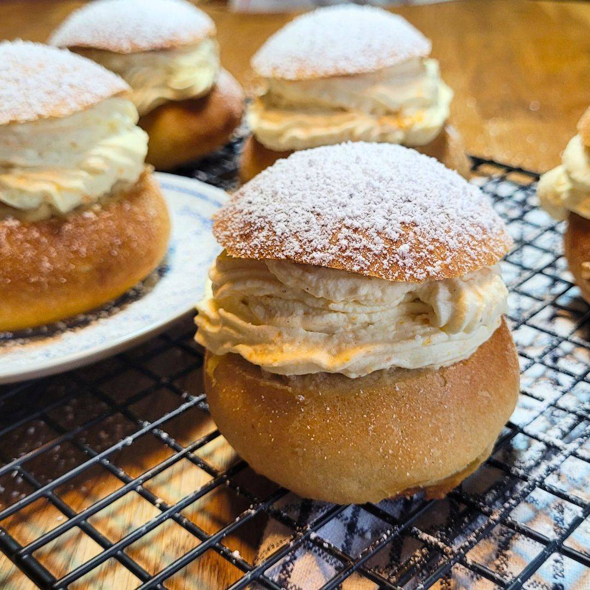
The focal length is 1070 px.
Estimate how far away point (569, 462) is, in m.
0.322
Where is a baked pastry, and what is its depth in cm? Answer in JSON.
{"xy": [358, 325], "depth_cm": 29.8}
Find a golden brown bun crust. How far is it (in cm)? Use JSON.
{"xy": [367, 423], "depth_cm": 29.6}
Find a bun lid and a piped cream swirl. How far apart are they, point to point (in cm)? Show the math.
Bun lid: pixel (364, 214), depth ~ 29.2 cm
Piped cream swirl: pixel (344, 317), depth ~ 29.7 cm
Difference across the image ~ 2.8 cm
Depth difference = 29.7 - 29.2 = 0.5 cm
Straight-line distance = sqrt(difference across the image**2 + depth difference**2) = sqrt(2.8**2 + 0.5**2) = 2.8 cm
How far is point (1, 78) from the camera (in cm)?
36.7
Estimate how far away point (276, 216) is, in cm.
29.9
